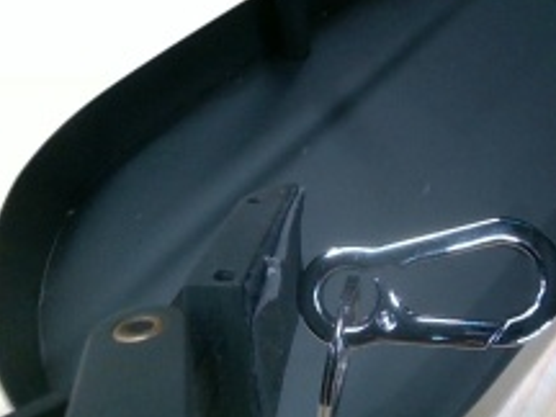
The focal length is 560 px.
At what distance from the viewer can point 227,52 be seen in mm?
227

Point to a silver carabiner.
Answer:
(431, 333)

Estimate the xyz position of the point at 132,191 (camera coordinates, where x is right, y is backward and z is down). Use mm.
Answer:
(-50, -211, -6)

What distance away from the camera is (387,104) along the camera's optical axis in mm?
222

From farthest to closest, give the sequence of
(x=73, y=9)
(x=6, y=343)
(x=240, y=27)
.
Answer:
(x=73, y=9)
(x=240, y=27)
(x=6, y=343)

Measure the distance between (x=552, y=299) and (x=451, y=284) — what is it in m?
0.091

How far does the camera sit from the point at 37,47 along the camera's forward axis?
0.837 feet

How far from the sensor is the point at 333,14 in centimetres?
25.0

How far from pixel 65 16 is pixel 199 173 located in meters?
0.110

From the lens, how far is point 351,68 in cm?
23.3

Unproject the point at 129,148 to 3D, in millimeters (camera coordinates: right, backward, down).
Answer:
(-54, -221, -23)

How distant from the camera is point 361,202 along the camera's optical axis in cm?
20.0

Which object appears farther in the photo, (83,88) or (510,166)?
(83,88)

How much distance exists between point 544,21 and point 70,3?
0.216 meters

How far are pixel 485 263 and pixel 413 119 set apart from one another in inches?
2.62

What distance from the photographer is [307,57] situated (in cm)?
23.7

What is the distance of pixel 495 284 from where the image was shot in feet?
0.587

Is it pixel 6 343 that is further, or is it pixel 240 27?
pixel 240 27
